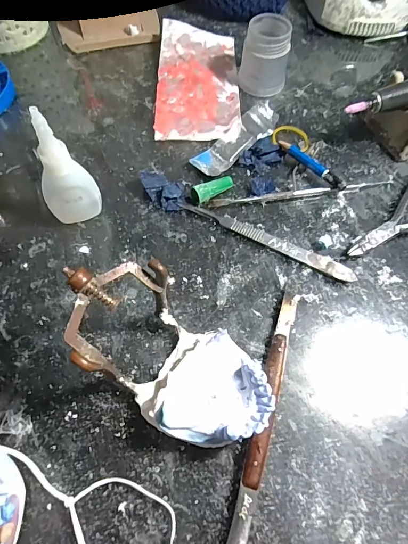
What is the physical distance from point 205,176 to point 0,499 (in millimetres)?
236

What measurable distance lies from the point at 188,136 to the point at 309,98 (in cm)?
12.4

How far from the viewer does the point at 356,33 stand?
0.373 meters

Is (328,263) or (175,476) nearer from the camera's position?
(175,476)

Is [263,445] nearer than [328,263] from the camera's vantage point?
Yes

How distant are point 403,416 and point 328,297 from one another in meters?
0.082

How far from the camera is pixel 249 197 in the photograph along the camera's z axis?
0.917 feet

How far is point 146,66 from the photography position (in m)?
0.349

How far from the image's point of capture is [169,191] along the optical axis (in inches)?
10.69

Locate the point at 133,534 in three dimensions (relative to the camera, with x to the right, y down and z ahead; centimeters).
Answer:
(-3.6, 13.2, 18.2)

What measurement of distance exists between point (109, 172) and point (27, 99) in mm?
118

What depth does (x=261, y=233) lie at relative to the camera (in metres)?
0.265

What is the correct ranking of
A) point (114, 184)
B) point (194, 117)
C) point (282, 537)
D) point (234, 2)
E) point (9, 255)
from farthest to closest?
point (234, 2)
point (194, 117)
point (114, 184)
point (9, 255)
point (282, 537)

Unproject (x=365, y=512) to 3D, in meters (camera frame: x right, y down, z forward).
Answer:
(0.085, 0.126, 0.189)

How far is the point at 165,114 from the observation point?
318 millimetres

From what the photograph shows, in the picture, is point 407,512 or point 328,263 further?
point 328,263

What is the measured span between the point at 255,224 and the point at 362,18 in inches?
10.31

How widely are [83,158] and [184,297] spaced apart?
150 mm

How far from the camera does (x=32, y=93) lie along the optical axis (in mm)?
327

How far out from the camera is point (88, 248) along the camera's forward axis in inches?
10.08

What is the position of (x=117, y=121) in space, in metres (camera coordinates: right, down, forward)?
(-0.075, -0.132, 0.317)

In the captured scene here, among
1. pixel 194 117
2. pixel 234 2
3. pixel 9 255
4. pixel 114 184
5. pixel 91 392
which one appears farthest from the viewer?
pixel 234 2

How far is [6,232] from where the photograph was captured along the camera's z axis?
0.260 metres
